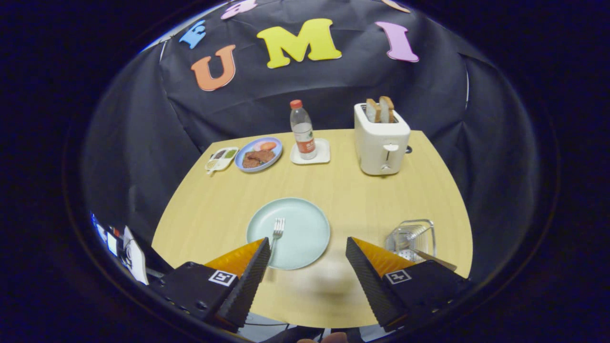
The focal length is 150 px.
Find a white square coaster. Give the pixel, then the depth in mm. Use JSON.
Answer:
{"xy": [323, 155], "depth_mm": 532}

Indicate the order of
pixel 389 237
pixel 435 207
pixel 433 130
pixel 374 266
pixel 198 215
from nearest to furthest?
pixel 374 266 → pixel 389 237 → pixel 435 207 → pixel 198 215 → pixel 433 130

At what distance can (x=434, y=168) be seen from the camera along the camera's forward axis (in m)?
0.391

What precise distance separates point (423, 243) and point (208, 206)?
25.33 inches

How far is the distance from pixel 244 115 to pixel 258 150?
0.322 m

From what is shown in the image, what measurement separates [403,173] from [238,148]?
0.679 meters

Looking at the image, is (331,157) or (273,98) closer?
(331,157)

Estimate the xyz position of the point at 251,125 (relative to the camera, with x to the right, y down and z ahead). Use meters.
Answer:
(-0.317, -0.309, 0.763)

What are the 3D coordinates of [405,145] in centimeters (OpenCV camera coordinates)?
(24.1, -8.4, 32.5)

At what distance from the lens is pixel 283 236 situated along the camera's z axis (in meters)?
0.331

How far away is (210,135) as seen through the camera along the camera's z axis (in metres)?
0.827

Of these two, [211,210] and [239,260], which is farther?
[211,210]

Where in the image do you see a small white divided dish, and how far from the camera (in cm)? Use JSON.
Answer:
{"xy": [221, 159], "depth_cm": 59.3}

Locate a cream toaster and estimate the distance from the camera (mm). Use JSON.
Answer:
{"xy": [381, 143], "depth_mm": 329}

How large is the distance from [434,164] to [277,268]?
594 mm

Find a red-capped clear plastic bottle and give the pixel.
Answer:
(303,129)

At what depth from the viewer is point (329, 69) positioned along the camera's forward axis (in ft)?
1.677

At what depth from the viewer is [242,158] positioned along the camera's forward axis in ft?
1.863

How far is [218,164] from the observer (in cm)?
57.0

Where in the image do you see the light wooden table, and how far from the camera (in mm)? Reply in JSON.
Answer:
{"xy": [333, 190], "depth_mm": 421}

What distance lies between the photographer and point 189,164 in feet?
2.769

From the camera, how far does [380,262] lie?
8.4 cm
